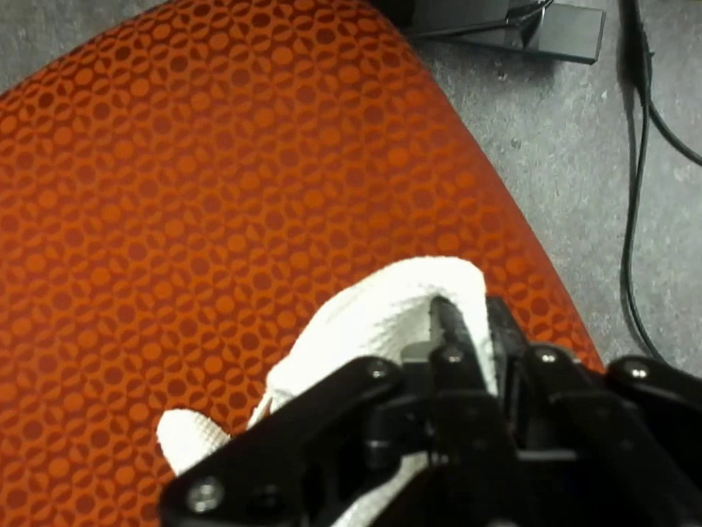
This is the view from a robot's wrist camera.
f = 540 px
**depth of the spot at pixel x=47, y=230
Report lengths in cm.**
Close to 36.6 centimeters.

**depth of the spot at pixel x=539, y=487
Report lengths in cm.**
It's roughly 8.7 centimeters from the lens.

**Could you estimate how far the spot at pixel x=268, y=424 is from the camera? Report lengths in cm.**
Roughly 10.3 centimeters.

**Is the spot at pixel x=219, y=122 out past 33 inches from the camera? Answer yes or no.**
No.

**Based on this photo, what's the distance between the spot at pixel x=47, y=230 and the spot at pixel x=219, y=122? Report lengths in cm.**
Roughly 13.6 centimeters in a straight line.

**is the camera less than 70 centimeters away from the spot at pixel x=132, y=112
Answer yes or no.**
Yes.

